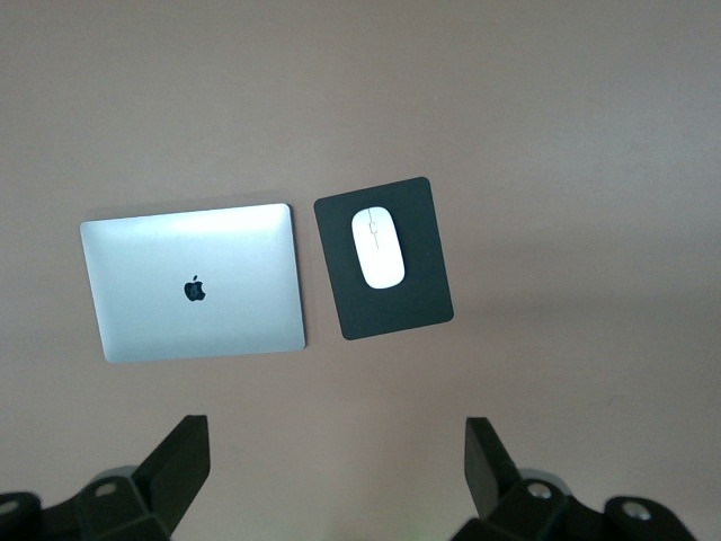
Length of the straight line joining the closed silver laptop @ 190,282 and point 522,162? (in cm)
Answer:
49.4
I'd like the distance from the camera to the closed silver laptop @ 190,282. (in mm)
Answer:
625
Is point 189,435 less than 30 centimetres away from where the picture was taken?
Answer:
Yes.
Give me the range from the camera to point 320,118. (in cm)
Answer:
59.4
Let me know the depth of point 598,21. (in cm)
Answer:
56.5
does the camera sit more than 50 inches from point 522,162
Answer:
No.
